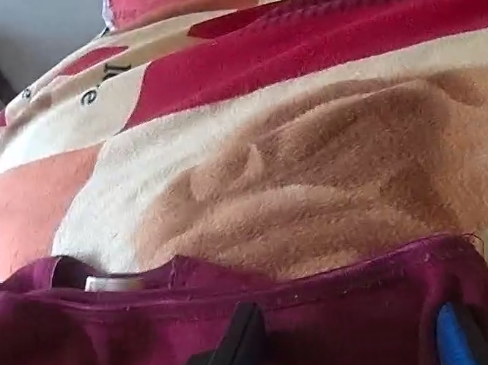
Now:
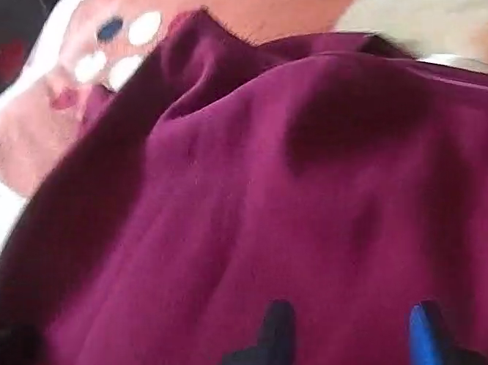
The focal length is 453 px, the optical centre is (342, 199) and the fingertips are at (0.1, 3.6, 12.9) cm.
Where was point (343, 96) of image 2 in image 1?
[5, 341]
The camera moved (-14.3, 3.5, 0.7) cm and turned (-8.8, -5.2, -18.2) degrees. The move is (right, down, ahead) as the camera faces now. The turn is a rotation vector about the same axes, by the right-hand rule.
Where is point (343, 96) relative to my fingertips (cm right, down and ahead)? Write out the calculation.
Match in image 1: (5, 341)
Lens distortion: too large to triangulate
Depth: about 17.5 cm
Right of the camera = (x - centre x) * depth / focal length = (343 - 342) * 17.5 / 453 = 0.0 cm
Down from the camera = (y - centre y) * depth / focal length = (96 - 199) * 17.5 / 453 = -4.0 cm
Offset = (right, down, depth) - fingertips = (0.0, -4.0, 17.5) - (0.1, 3.6, 12.9) = (-0.1, -7.6, 4.6) cm
Between the fingers? no
